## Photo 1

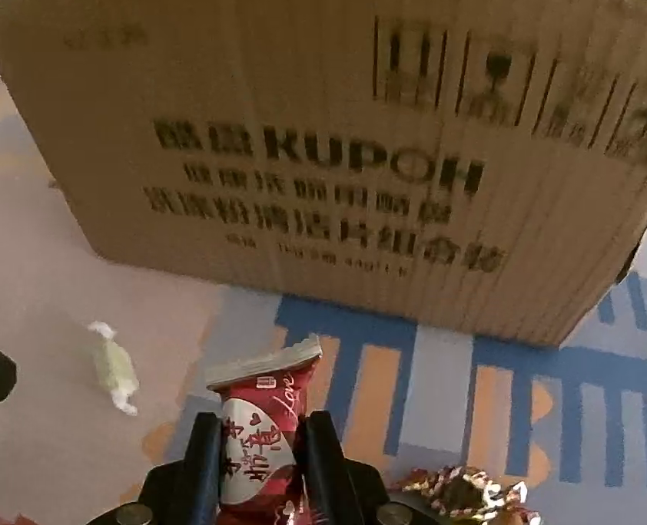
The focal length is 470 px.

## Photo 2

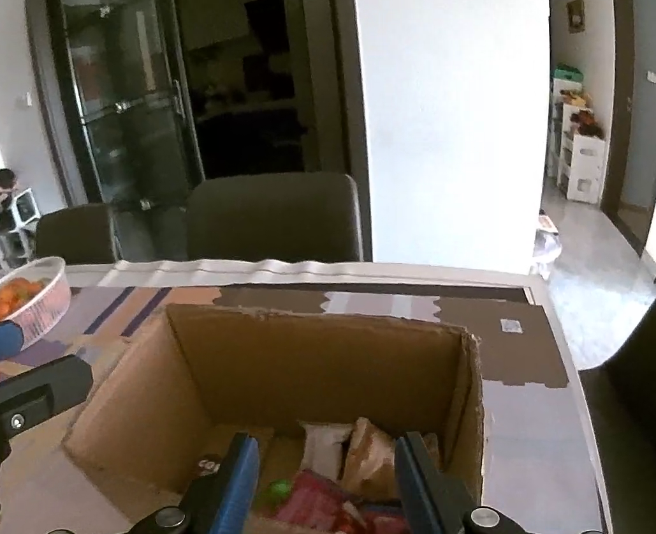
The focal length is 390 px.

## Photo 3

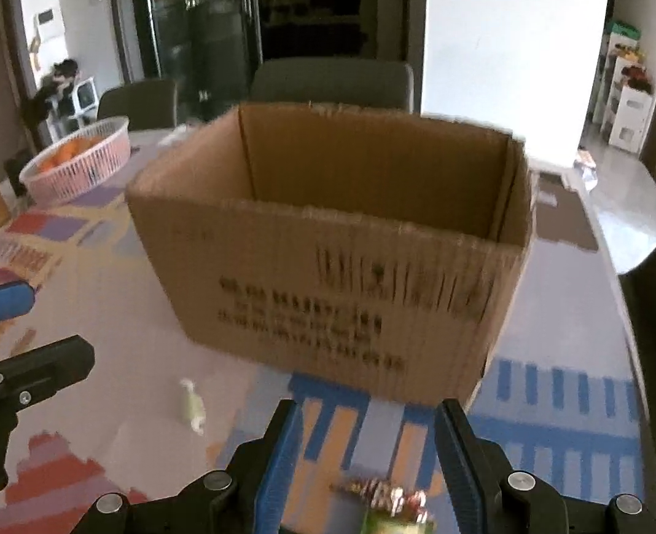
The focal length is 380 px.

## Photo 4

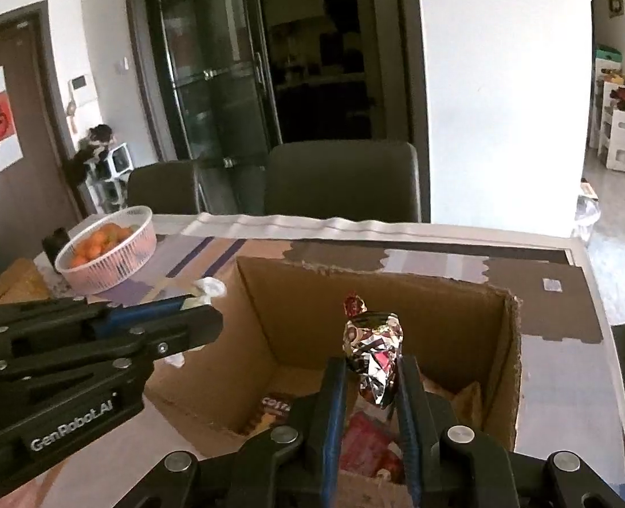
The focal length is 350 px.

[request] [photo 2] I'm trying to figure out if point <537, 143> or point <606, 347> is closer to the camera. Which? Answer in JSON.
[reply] {"estimate": "point <537, 143>"}
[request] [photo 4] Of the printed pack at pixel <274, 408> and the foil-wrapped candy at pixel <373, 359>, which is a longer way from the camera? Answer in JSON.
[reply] {"estimate": "printed pack"}
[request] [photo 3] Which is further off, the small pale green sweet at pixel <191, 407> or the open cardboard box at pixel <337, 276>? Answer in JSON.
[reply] {"estimate": "small pale green sweet"}
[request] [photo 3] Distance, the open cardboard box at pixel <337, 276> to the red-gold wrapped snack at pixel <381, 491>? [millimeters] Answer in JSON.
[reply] {"estimate_mm": 127}
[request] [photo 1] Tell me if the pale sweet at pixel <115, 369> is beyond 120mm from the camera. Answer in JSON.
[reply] {"estimate": true}
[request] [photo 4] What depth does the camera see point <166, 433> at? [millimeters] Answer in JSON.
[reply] {"estimate_mm": 335}
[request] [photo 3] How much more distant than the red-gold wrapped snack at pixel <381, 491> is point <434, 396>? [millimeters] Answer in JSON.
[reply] {"estimate_mm": 37}
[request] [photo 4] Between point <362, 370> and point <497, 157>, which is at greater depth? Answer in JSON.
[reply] {"estimate": "point <497, 157>"}
